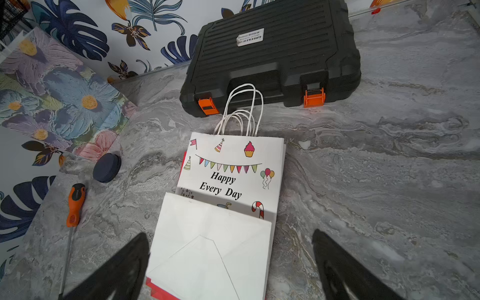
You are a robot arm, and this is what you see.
Which direction along each gripper axis, and how far, to get the fingertips on the black case at (305,53)?
(A) left by 141 mm, down by 94 mm, forward by 310 mm
(B) left by 141 mm, up by 94 mm, forward by 310 mm
(C) right by 141 mm, up by 94 mm, forward by 310 mm
(D) right by 141 mm, down by 94 mm, forward by 310 mm
(C) right by 141 mm, up by 94 mm, forward by 310 mm
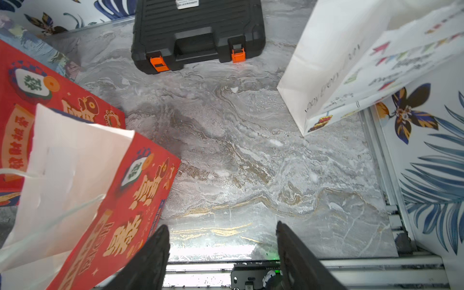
Which direction along each gripper axis, and how far, to get the fingertips on the bag at (368,45)?
(A) right by 150 mm, down by 96 mm, forward by 134 mm
(B) right by 150 mm, up by 96 mm, forward by 134 mm
(C) left by 150 mm, down by 96 mm, forward by 134 mm
(D) left by 150 mm, up by 96 mm, forward by 134 mm
(B) right by 150 mm, up by 96 mm, forward by 134 mm
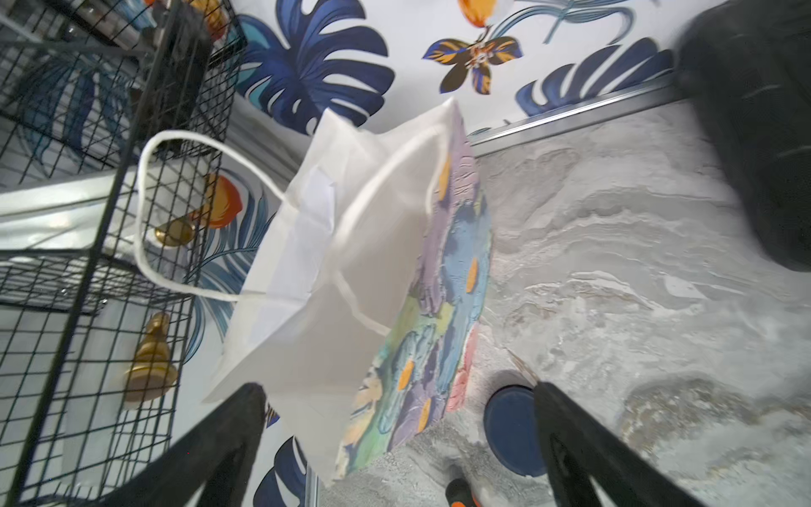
Which direction along each gripper axis, and how far, to get the fingertips on the dark blue disc at (511,428)?
(A) left by 123 mm, up by 226 mm, forward by 128 mm
(B) right by 123 mm, down by 226 mm, forward by 128 mm
(C) right by 123 mm, up by 226 mm, forward by 128 mm
(D) left by 123 mm, down by 226 mm, forward by 128 mm
(B) right by 123 mm, down by 226 mm, forward by 128 mm
